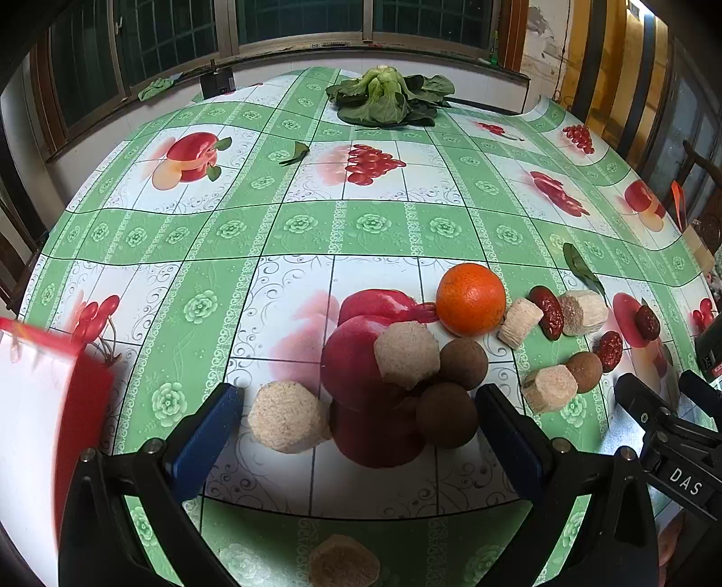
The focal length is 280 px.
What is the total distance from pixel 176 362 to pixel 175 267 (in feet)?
0.244

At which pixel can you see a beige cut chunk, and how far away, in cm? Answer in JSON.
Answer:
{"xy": [289, 415], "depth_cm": 9.1}

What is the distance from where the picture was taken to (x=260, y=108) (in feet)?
0.883

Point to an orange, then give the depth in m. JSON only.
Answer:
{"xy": [471, 299], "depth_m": 0.109}

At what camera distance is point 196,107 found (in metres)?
0.251

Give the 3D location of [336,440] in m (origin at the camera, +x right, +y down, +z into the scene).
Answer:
(-0.009, 0.053, 0.101)

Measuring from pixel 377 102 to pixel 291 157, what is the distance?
0.531ft

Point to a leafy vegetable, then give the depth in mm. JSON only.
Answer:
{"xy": [388, 97], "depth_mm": 287}

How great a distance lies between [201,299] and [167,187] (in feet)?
0.501

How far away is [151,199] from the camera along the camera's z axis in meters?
0.192

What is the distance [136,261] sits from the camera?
0.165m

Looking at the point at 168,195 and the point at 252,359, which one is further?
the point at 168,195

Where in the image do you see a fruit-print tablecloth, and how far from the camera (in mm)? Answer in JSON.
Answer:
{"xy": [316, 225], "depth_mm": 176}

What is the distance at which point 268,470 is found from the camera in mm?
92

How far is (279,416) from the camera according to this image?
91mm

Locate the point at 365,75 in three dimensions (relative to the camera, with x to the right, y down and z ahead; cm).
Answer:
(1.0, -31.0, 28.1)

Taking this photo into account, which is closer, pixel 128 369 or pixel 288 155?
pixel 128 369

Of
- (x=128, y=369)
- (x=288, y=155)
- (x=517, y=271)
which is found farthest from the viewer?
(x=288, y=155)

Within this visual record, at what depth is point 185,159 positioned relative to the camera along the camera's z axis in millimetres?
215

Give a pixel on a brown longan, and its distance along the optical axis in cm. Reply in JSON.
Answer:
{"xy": [446, 415], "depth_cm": 8.9}

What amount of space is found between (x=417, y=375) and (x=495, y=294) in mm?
49

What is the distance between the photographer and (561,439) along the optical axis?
0.205 feet
